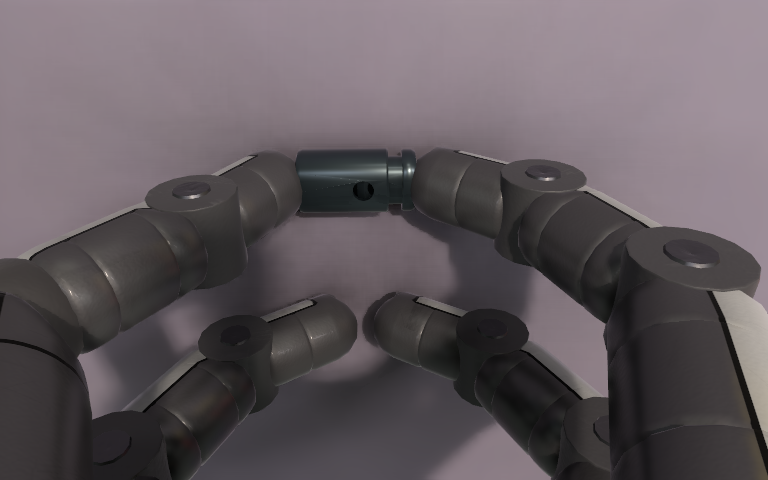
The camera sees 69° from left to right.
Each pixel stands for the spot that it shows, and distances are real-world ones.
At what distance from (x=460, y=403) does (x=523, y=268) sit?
0.05 metres

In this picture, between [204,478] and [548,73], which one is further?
[204,478]

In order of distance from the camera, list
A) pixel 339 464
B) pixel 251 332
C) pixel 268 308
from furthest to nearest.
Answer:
1. pixel 339 464
2. pixel 268 308
3. pixel 251 332

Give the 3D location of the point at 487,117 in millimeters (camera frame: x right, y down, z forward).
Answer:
(23, -27, 126)

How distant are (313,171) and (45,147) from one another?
0.06m

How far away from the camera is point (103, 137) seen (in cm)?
12.5

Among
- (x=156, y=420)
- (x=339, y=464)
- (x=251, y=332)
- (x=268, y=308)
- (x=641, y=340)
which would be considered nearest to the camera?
(x=641, y=340)

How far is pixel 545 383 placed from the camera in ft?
0.36

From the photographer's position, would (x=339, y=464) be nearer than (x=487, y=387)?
No

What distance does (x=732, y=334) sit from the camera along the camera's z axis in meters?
0.06

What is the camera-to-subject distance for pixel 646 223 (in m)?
0.09

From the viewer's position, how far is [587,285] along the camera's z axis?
8.8cm

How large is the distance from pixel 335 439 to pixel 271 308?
53mm

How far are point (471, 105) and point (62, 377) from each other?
94mm

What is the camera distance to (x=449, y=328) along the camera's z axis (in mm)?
127

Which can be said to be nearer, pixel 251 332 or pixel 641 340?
pixel 641 340

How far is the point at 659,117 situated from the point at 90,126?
127 mm

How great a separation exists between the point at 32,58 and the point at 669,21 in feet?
0.43

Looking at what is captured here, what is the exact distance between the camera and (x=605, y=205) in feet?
0.31

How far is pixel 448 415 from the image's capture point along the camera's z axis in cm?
17.2

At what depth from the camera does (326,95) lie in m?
0.12

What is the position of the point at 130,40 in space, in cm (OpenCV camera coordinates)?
(-5.2, -4.1, 11.5)

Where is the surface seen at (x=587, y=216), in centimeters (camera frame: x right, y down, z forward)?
(3.3, -0.4, 9.2)
